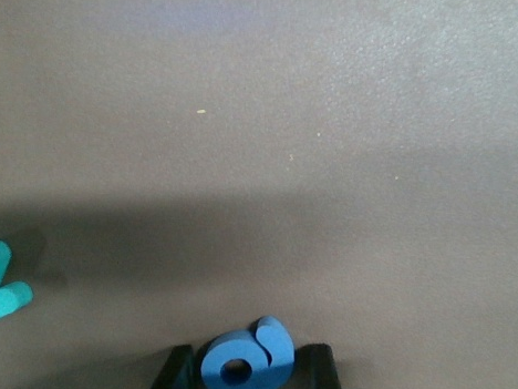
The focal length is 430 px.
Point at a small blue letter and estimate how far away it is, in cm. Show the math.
Location: (246, 359)
Edge pixels: (202, 383), (293, 343)
Apparent span = sqrt((293 - 202)^2 + (383 - 343)^2) = 99 px
Real span ≈ 3.5 cm
Depth = focal length * real span / apparent span = 430 * 3.5 / 99 = 15.2 cm
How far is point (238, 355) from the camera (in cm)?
14.8
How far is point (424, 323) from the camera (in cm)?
15.3
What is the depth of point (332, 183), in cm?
14.6
